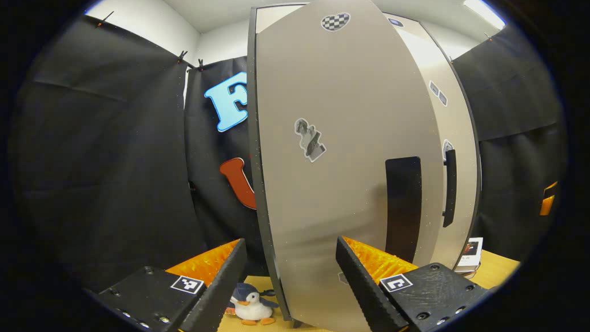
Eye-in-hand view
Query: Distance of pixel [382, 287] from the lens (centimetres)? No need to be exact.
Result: roughly 6 cm
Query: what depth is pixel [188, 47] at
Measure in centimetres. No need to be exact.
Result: roughly 100 cm
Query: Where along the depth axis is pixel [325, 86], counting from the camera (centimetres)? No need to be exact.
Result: roughly 23 cm
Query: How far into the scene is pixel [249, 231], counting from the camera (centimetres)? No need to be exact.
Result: roughly 88 cm
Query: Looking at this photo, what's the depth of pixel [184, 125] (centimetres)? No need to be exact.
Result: roughly 81 cm
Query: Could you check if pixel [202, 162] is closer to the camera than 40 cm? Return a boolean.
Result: false
